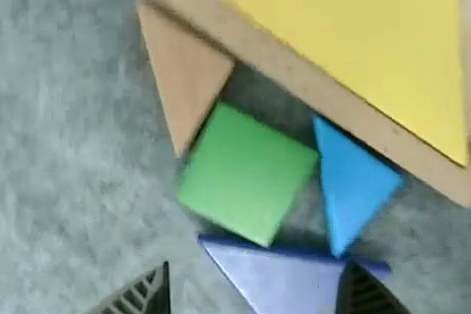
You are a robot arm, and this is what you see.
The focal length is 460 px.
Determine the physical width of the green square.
3.6 centimetres.
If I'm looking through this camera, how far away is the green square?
14.4 centimetres.
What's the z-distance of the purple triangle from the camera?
15.9 centimetres.
